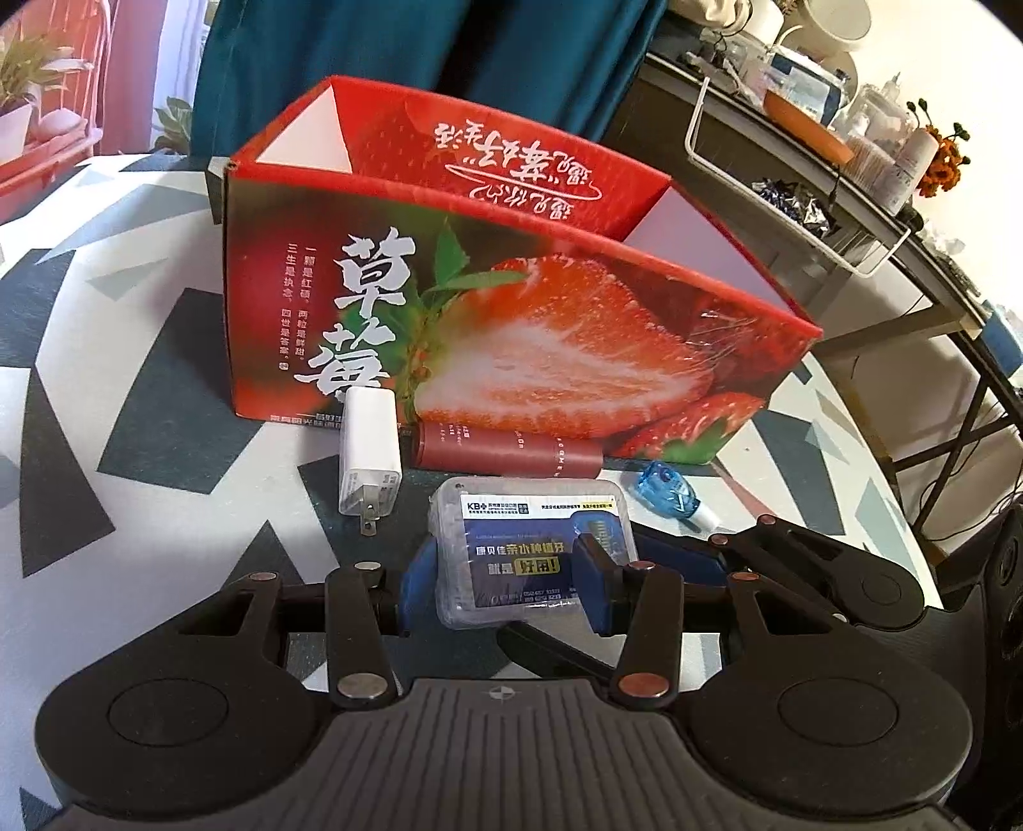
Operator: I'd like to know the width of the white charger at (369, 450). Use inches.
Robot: around 1.0in
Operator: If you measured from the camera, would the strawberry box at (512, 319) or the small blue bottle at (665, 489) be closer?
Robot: the strawberry box
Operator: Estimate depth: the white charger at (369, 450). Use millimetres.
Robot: around 188mm
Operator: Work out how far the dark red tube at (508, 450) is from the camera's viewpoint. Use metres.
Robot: around 0.232m
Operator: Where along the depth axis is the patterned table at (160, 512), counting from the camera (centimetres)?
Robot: around 16.7cm
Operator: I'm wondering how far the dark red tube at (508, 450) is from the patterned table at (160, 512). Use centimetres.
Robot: around 16.7cm
